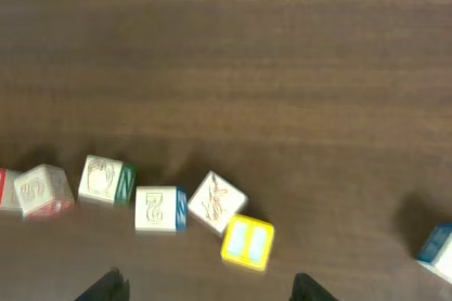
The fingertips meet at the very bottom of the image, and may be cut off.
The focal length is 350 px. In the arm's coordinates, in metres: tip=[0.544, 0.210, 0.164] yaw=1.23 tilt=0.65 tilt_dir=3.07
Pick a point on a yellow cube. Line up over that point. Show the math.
Yellow cube: at (248, 238)
Going straight down, the gripper lands at: (250, 255)
Offset right in the image ≈ -0.001 m
Offset up in the image ≈ 0.011 m
Image right, in the arm's axes = (cos(yaw), sin(yaw)) = (cos(1.23), sin(1.23)) = (0.334, 0.942)
Image up, in the arm's axes = (-sin(yaw), cos(yaw)) = (-0.942, 0.334)
Move = offset right × image right + offset up × image up = -0.001 × (0.334, 0.942) + 0.011 × (-0.942, 0.334) = (-0.011, 0.003) m
New position = tip + move = (0.544, 0.210) + (-0.011, 0.003) = (0.533, 0.213) m
Distance to move = √((-0.011)² + 0.003²) = 0.011 m
Already lined up (within 0.02 m)? 0.011 < 0.02, so yes
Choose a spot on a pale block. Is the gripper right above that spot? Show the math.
Pale block: at (217, 201)
Going straight down, the gripper lands at: (250, 255)
Offset right in the image ≈ -0.022 m
Offset up in the image ≈ 0.036 m
Image right, in the arm's axes = (cos(yaw), sin(yaw)) = (cos(1.23), sin(1.23)) = (0.334, 0.942)
Image up, in the arm's axes = (-sin(yaw), cos(yaw)) = (-0.942, 0.334)
Move = offset right × image right + offset up × image up = -0.022 × (0.334, 0.942) + 0.036 × (-0.942, 0.334) = (-0.041, -0.009) m
New position = tip + move = (0.544, 0.210) + (-0.041, -0.009) = (0.503, 0.201) m
Distance to move = √((-0.041)² + (-0.009)²) = 0.042 m
Lined up (within 0.02 m)? 0.042 ≥ 0.02, so no
